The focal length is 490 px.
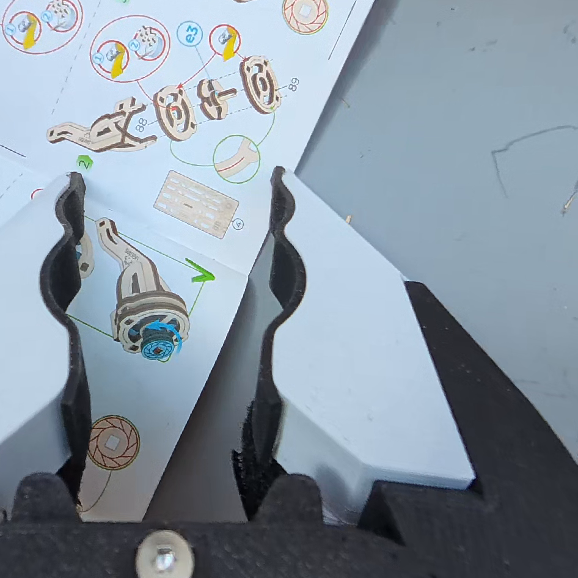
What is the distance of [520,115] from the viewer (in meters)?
0.179

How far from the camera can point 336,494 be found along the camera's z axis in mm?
74

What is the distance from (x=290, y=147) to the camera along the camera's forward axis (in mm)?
157

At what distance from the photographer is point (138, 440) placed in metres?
0.137

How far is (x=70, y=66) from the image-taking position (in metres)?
0.136

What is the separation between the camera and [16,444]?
0.063 m

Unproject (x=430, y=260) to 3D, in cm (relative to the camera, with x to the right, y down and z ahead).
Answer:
(4.1, -1.1, 17.0)

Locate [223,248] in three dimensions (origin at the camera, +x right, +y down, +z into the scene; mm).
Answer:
(-21, -13, 146)

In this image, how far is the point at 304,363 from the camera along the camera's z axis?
8.1cm

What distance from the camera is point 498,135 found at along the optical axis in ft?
0.581

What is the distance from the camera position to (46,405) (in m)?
0.067
